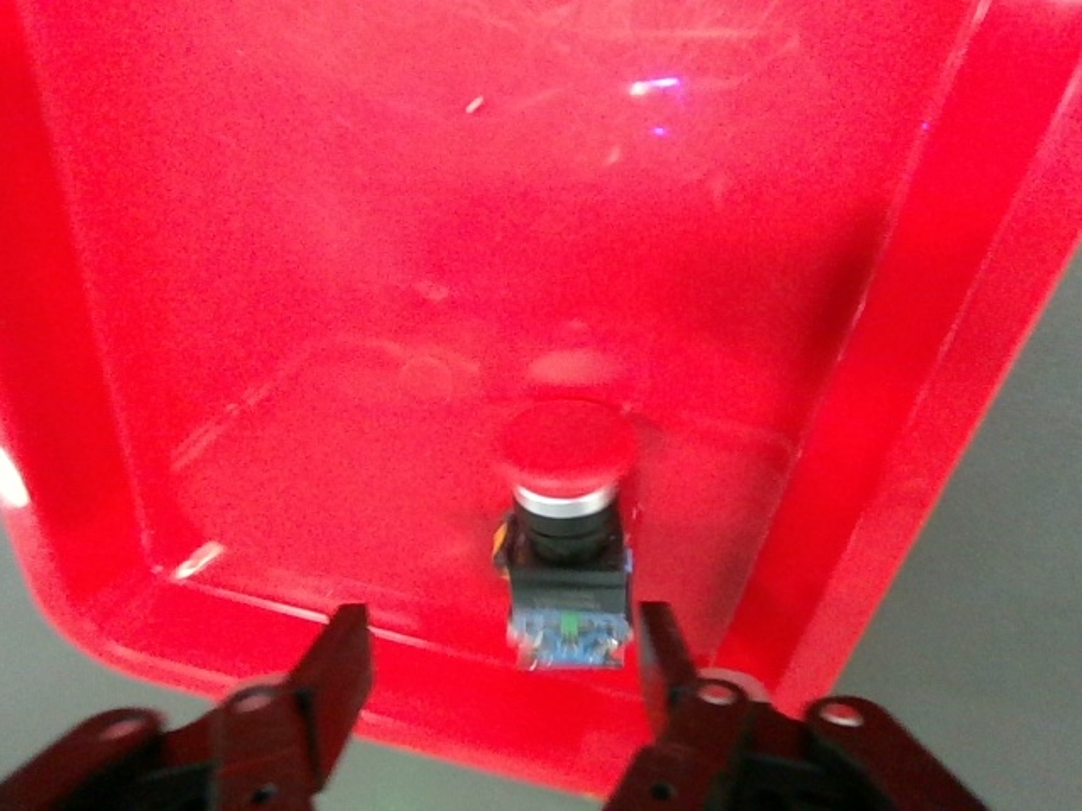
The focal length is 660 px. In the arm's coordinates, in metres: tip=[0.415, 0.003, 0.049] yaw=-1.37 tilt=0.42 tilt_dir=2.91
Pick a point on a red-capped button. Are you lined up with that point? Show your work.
Red-capped button: pixel (568, 507)
Spot straight below the gripper: (526, 588)
Error right in the image ≈ 0.011 m
Error up in the image ≈ 0.026 m
Image right, in the arm's axes = (cos(yaw), sin(yaw)) = (cos(-1.37), sin(-1.37)) = (0.199, -0.980)
Image up, in the arm's axes = (-sin(yaw), cos(yaw)) = (0.980, 0.199)
Move = error right × image right + error up × image up = 0.011 × (0.199, -0.980) + 0.026 × (0.980, 0.199) = (0.028, -0.006) m
Goal = tip + move = (0.415, 0.003) + (0.028, -0.006) = (0.443, -0.003) m
Length of the move = √(0.028² + (-0.006)²) = 0.029 m
Lined up (within 0.02 m)? 0.029 ≥ 0.02, so no
